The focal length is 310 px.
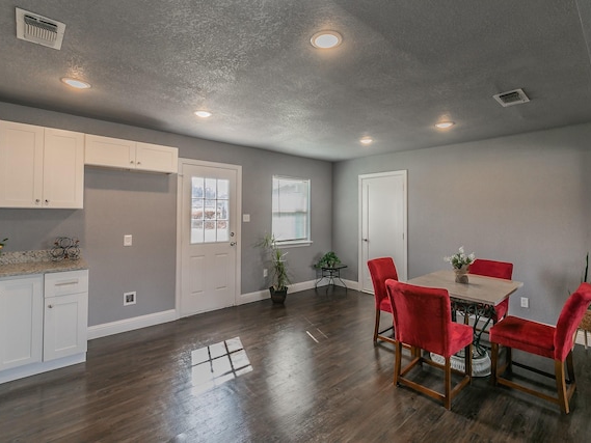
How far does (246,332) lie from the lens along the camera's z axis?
12.3 ft

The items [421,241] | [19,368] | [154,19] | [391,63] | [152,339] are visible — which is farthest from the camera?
[421,241]

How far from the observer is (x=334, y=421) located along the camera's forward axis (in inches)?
85.0

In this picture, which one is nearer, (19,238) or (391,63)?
(391,63)

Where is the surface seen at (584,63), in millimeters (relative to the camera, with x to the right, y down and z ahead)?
(1967, -1076, 2138)

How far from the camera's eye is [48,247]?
3252 millimetres

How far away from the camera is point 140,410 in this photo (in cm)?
227

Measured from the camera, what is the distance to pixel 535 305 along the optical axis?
3888 millimetres

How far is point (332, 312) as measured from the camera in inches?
177

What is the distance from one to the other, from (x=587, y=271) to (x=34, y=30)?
5312 millimetres

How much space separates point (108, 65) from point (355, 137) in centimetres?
295

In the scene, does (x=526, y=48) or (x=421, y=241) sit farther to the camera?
(x=421, y=241)

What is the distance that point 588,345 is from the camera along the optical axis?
344cm

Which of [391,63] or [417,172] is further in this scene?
[417,172]

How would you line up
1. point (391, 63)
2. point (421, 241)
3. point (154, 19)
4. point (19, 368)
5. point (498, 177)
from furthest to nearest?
point (421, 241), point (498, 177), point (19, 368), point (391, 63), point (154, 19)

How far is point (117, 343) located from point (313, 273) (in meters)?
3.43

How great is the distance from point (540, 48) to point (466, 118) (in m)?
1.48

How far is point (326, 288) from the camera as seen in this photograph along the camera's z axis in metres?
5.91

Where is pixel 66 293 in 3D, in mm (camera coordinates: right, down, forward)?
(-2062, 647, 2837)

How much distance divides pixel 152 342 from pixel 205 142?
8.74ft

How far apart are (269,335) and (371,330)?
4.07 feet

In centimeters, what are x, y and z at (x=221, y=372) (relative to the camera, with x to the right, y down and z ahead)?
(-66, 135, 280)

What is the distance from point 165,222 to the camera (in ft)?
13.5
